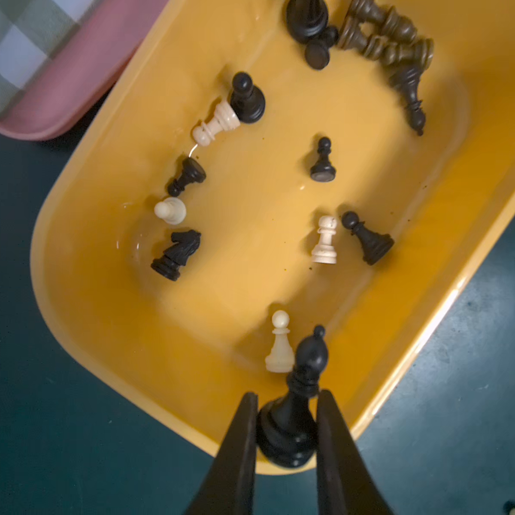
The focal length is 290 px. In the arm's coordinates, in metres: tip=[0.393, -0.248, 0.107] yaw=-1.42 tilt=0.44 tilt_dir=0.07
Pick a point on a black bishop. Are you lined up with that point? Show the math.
Black bishop: at (305, 361)
Where the gripper would land: (285, 413)
Error right in the picture ≈ 0.005 m
Error up in the picture ≈ 0.020 m
Picture right, in the arm's axes = (cos(yaw), sin(yaw)) = (cos(-1.42), sin(-1.42)) = (0.150, -0.989)
Picture up, in the arm's axes = (-sin(yaw), cos(yaw)) = (0.989, 0.150)
Move = error right × picture right + error up × picture up = 0.005 × (0.150, -0.989) + 0.020 × (0.989, 0.150) = (0.021, -0.002) m
New position = tip + move = (0.393, -0.248) + (0.021, -0.002) = (0.414, -0.250) m
Distance to move = √(0.021² + (-0.002)²) = 0.021 m
Lined up (within 0.02 m)? 0.021 ≥ 0.02, so no
